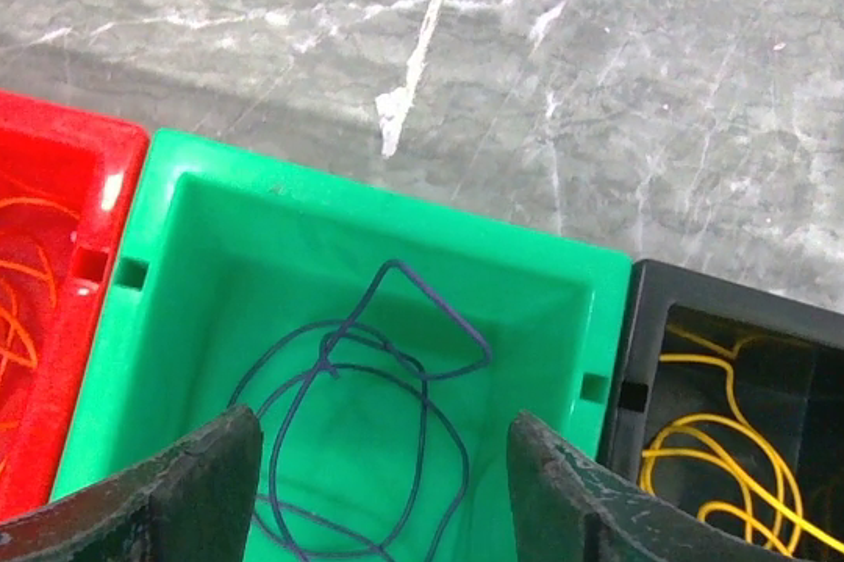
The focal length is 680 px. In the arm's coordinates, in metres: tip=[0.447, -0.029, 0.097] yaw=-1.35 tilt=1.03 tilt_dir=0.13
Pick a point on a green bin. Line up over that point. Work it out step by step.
Green bin: at (261, 239)
Going straight down, the gripper lands at: (356, 425)
Error right in the picture ≈ -0.032 m
Error up in the picture ≈ 0.051 m
Picture right, in the arm's axes = (cos(yaw), sin(yaw)) = (cos(-1.35), sin(-1.35)) = (0.219, -0.976)
Picture up, in the arm's axes = (-sin(yaw), cos(yaw)) = (0.976, 0.219)
Move = error right × picture right + error up × picture up = -0.032 × (0.219, -0.976) + 0.051 × (0.976, 0.219) = (0.043, 0.042) m
Goal = tip + move = (0.447, -0.029) + (0.043, 0.042) = (0.490, 0.013) m
Distance to move = √(0.043² + 0.042²) = 0.060 m
Lined up to begin with (within 0.02 m)? 0.060 ≥ 0.02, so no
